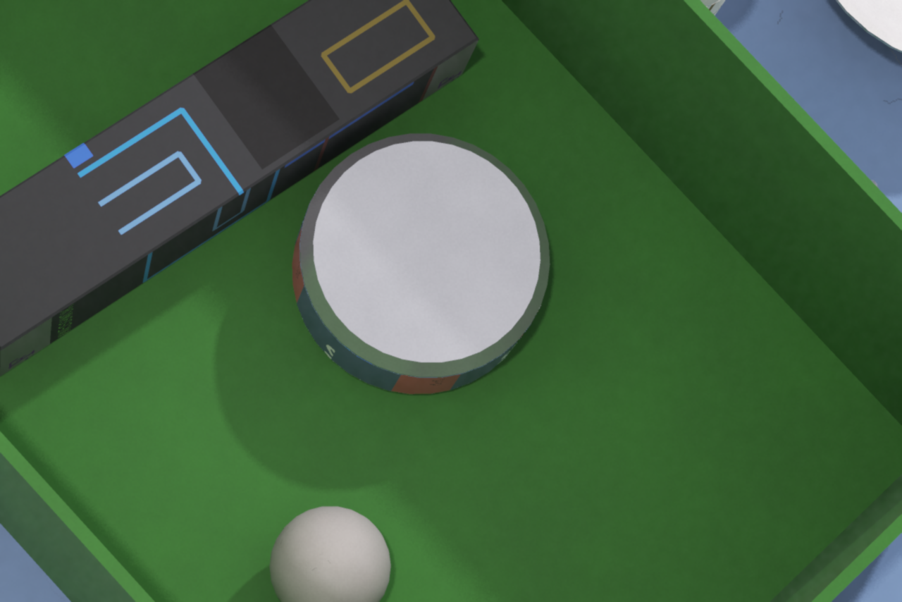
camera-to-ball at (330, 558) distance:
93.0cm.
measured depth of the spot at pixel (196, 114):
96.0cm.
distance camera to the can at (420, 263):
96.4cm.
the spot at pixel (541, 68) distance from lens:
102.5cm.
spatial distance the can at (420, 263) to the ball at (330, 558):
10.5cm.
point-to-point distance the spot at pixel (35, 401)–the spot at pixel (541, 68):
21.5cm.
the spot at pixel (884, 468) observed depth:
100.8cm.
